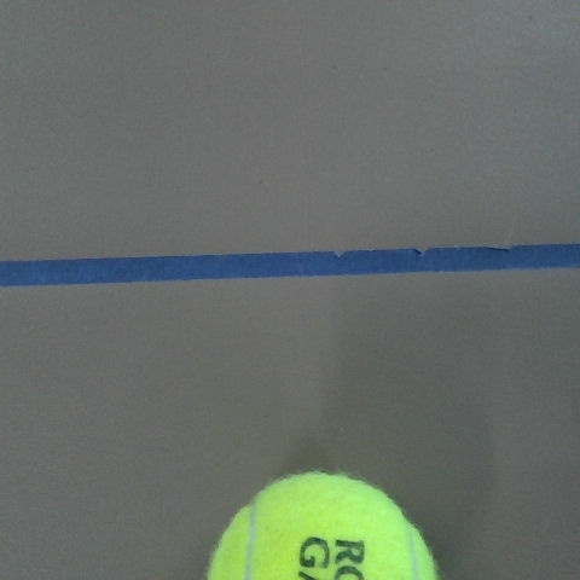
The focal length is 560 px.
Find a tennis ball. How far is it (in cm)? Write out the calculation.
Location: (314, 526)
Endpoints: (228, 526), (412, 526)
Span in pixels = 412 - 228 = 184 px
Real span ≈ 5.5 cm
Depth = focal length · real span / span in pixels = 560 · 5.5 / 184 = 16.7 cm
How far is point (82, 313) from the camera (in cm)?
21.7
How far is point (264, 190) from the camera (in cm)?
22.6
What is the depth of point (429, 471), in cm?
21.3
